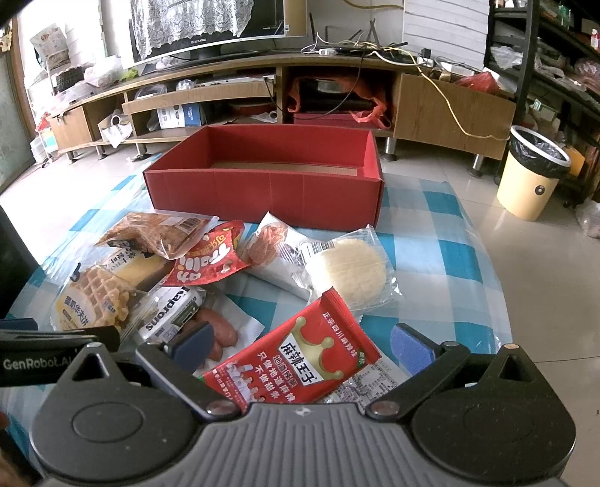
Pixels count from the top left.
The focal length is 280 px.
**Need depth of point (x=165, y=302) from the camera.**
22.2 cm

**Need depth of point (x=192, y=234) from the camera.**
26.7 cm

**Need depth of point (x=363, y=143) from the camera.**
40.7 cm

**Need depth of point (x=146, y=454) from the camera.**
3.6 cm

